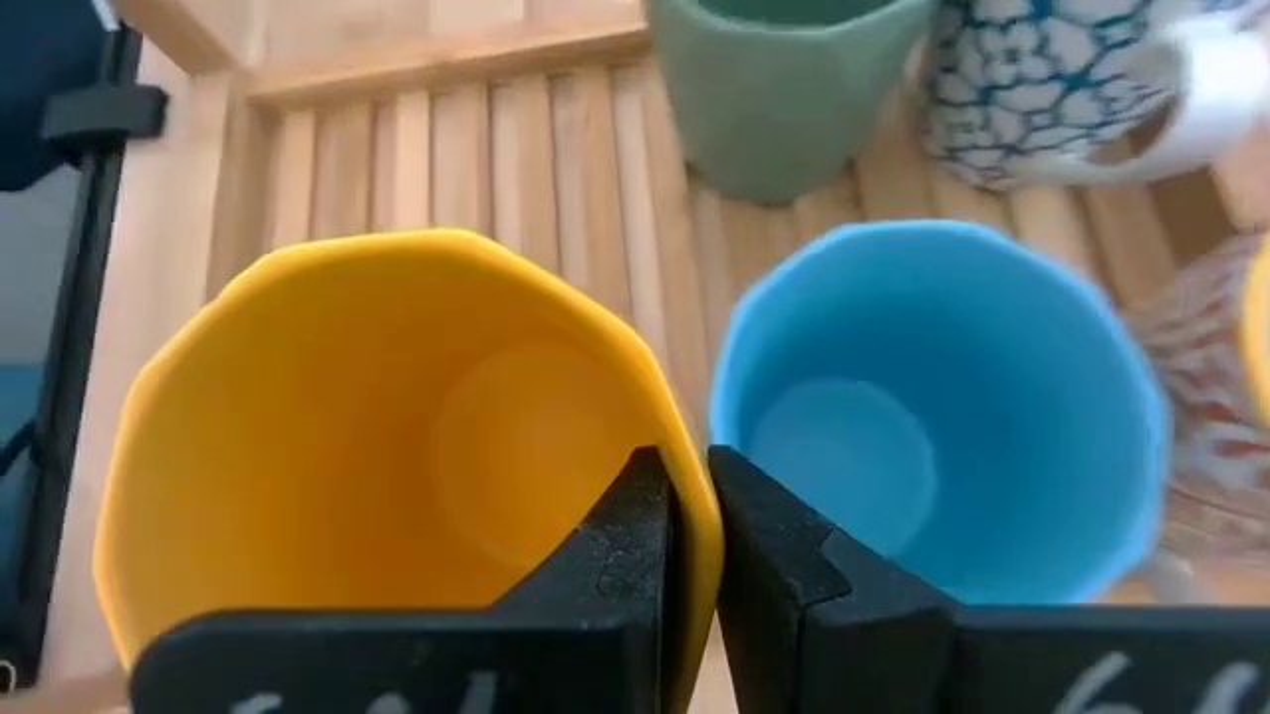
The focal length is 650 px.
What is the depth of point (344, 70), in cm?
28.3
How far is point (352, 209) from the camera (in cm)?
27.3
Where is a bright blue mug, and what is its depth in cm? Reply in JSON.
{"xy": [937, 395], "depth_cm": 19.3}
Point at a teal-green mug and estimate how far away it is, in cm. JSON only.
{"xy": [782, 68], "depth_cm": 17.5}
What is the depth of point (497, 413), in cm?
14.4
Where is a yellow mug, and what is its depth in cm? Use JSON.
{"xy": [389, 415], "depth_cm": 13.3}
